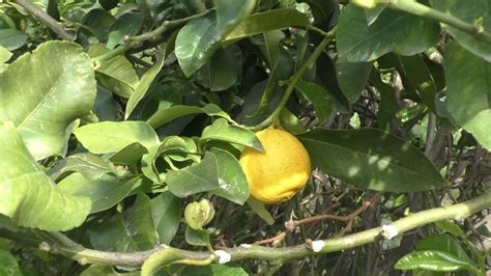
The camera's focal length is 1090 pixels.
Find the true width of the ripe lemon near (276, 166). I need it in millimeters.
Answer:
62 mm
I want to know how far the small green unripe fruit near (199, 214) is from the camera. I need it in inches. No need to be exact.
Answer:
35 in
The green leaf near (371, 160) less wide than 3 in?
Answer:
yes
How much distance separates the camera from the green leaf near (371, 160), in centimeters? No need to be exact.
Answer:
98 cm
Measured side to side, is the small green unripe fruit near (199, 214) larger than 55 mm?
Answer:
no
